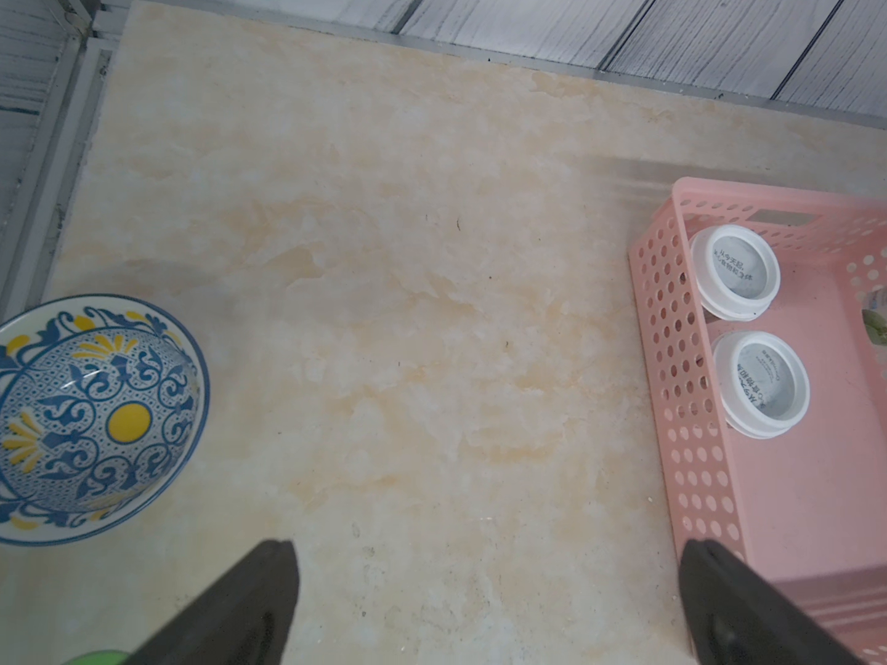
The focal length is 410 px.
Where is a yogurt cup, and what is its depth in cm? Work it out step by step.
Position in the image: (735, 263)
Edge pixels: (724, 225), (748, 321)
Apparent size = sqrt((748 - 724)^2 + (321 - 225)^2) = 99 px
Actual size: about 6.9 cm
Distance = focal length * actual size / apparent size = 410 * 6.9 / 99 = 28.6 cm
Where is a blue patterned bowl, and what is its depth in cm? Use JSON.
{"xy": [69, 412], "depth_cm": 24.7}
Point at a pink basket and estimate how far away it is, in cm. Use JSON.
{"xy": [882, 512], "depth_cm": 35.2}
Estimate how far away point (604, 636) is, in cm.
28.2
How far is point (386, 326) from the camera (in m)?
0.317
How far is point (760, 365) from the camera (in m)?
0.291
